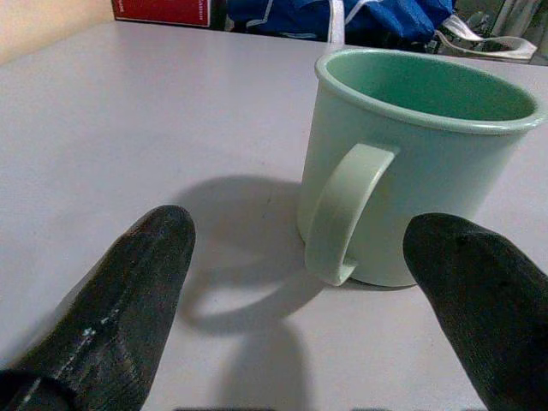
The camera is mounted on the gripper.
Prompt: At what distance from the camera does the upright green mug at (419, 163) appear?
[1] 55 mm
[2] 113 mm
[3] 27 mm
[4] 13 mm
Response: 2

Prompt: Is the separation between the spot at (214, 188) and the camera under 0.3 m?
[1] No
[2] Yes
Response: 2

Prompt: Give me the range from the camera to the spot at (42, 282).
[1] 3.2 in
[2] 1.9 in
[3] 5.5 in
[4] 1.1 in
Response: 3

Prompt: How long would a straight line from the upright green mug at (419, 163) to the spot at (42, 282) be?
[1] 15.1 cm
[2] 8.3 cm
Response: 1

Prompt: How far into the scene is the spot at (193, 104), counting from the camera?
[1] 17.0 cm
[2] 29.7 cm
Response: 2

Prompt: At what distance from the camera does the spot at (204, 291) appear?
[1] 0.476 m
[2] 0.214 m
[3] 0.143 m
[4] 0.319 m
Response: 3

